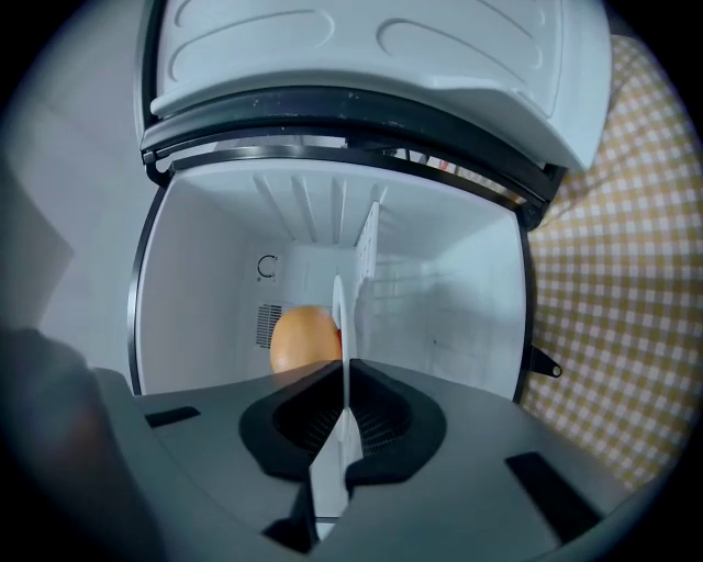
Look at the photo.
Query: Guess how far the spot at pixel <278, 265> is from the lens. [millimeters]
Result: It's roughly 318 mm from the lens.
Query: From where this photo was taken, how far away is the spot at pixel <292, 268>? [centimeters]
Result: I'd estimate 32 cm.
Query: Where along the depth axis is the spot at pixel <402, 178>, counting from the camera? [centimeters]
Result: Around 13 cm.
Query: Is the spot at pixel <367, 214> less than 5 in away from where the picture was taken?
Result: no
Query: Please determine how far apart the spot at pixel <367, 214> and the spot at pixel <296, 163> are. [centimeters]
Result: Roughly 10 cm in a straight line.
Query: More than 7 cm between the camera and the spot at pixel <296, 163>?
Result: yes
